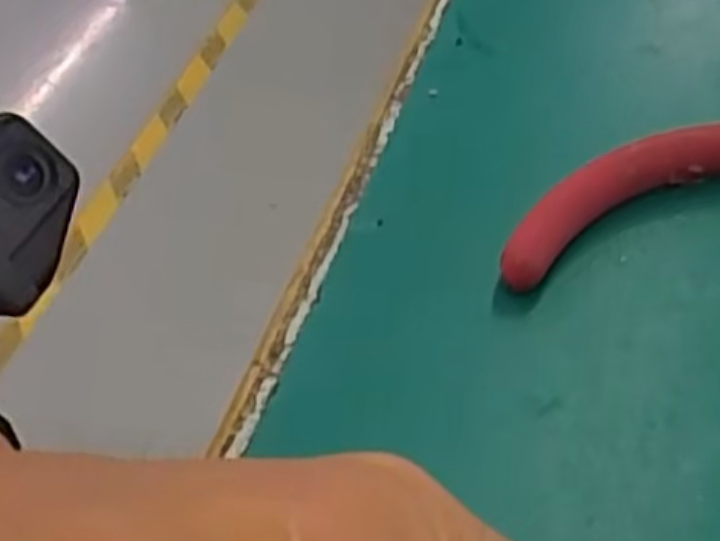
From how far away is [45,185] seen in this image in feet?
0.573

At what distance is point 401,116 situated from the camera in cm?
21.5

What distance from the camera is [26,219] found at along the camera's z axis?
173 mm

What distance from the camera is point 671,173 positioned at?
18.7 cm

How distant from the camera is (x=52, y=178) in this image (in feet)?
0.579

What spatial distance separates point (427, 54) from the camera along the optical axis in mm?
228
